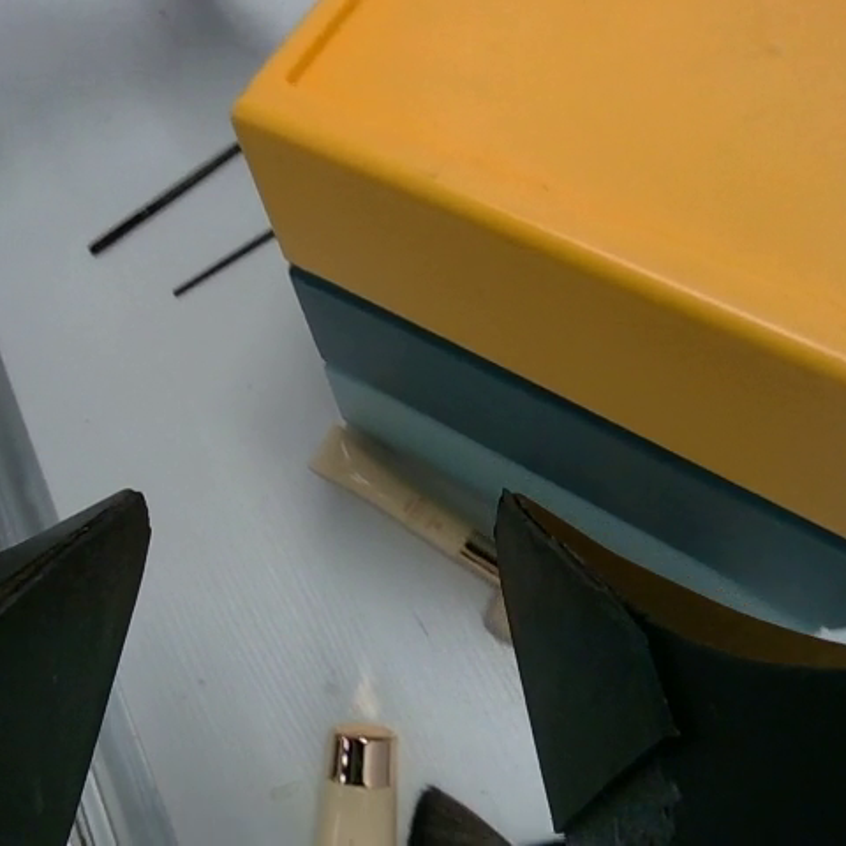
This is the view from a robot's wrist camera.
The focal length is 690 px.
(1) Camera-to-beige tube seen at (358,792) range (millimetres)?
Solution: Relative to the camera, the beige tube seen at (358,792) sits at a depth of 308 mm.
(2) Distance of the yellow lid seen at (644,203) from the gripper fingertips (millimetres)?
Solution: Measured at the fingertips, my distance to the yellow lid seen at (644,203) is 101 mm.
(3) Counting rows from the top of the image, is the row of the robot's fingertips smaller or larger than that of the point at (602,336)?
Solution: The row number is larger for the robot's fingertips.
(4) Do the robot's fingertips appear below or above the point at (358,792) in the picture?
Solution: The robot's fingertips appear above the point at (358,792) in the picture.
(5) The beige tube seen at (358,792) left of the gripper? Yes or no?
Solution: no
